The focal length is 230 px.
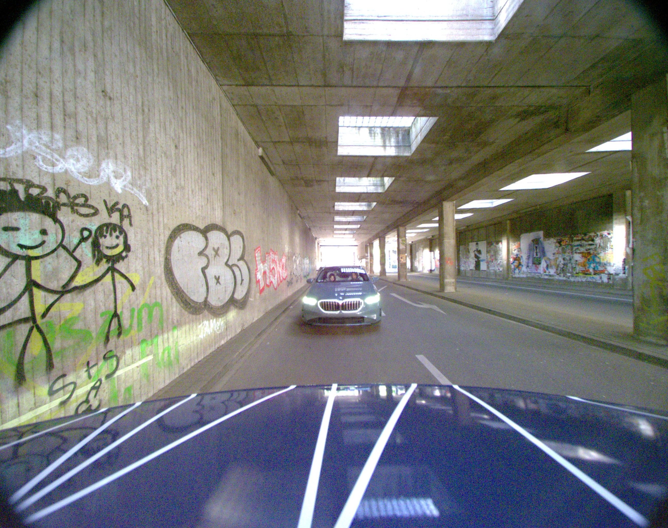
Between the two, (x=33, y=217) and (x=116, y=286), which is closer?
(x=33, y=217)

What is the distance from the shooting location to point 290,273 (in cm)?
1175

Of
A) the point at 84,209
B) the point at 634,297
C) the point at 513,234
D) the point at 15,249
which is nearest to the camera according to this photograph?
the point at 15,249

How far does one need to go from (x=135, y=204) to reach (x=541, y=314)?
9.02 meters

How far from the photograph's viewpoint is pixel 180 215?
3.31m

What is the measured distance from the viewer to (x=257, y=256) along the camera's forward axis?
21.7ft

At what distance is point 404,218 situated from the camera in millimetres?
16167

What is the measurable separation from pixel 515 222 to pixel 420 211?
9232mm

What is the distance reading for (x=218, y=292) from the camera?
436cm

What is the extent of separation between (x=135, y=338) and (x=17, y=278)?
1145 mm

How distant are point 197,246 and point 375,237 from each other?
24.3 metres

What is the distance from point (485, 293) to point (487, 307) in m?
4.82

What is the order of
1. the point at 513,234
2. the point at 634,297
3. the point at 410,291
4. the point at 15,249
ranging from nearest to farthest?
the point at 15,249
the point at 634,297
the point at 410,291
the point at 513,234

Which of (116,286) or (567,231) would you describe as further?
(567,231)

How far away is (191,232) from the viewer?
355 cm

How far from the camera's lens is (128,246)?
8.13ft

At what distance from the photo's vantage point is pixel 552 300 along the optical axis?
30.7ft

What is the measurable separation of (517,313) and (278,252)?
26.5ft

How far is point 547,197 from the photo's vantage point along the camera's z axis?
12617 millimetres

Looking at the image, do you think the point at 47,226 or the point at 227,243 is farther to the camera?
the point at 227,243

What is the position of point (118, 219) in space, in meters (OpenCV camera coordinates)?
(-2.18, -0.48, 2.37)

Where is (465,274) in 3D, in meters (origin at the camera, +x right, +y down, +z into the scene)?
(13.22, 0.76, 23.90)

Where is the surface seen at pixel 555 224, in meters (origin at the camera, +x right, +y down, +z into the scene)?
(13.17, -2.52, 14.02)
